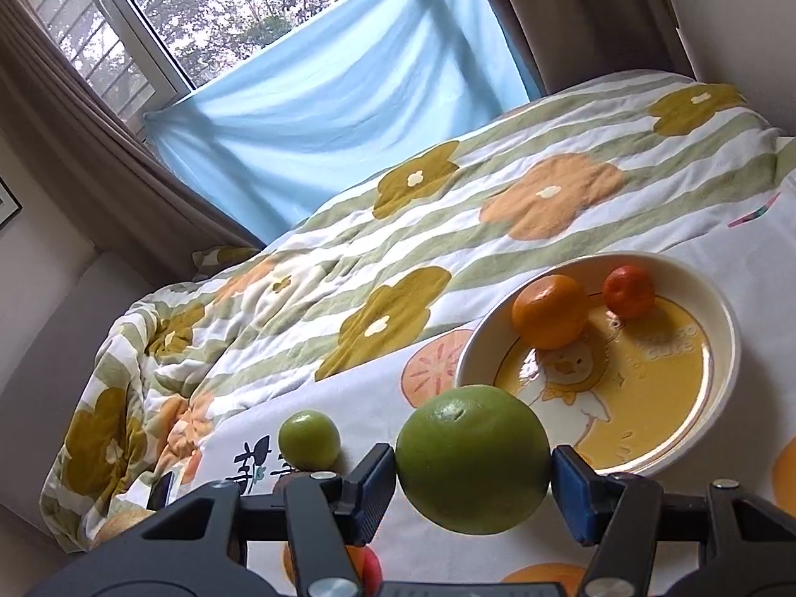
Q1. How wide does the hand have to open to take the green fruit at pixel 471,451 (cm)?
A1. 4.5 centimeters

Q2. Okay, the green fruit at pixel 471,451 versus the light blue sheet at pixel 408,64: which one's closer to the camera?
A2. the green fruit

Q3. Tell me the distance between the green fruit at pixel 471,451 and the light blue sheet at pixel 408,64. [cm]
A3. 159.7 centimeters

